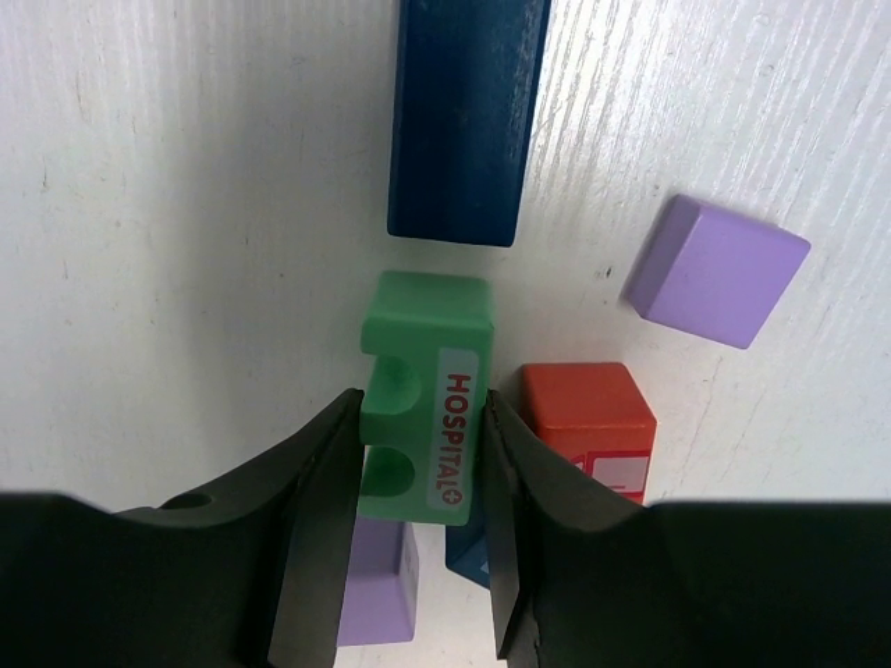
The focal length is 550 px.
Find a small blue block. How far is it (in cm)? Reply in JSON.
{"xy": [471, 536], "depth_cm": 14.9}
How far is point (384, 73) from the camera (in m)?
0.123
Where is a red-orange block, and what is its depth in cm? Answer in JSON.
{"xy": [584, 418], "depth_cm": 13.3}
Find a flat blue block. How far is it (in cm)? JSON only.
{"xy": [467, 117], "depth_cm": 11.4}
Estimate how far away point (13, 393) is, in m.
0.162
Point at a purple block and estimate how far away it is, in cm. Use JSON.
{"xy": [719, 269], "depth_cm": 12.9}
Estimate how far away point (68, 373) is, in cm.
15.9
